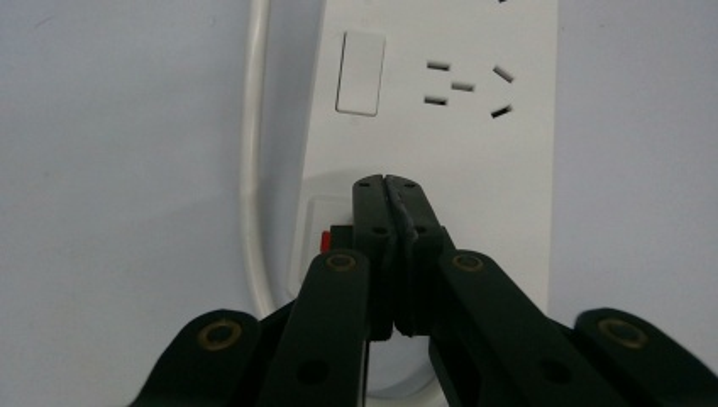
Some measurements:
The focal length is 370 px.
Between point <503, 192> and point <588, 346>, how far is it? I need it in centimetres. 7.0 cm
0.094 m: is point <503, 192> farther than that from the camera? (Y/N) Y
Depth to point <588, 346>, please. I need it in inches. 2.3 in
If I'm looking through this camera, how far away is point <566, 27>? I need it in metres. 0.159 m
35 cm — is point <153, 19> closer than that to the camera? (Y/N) Y
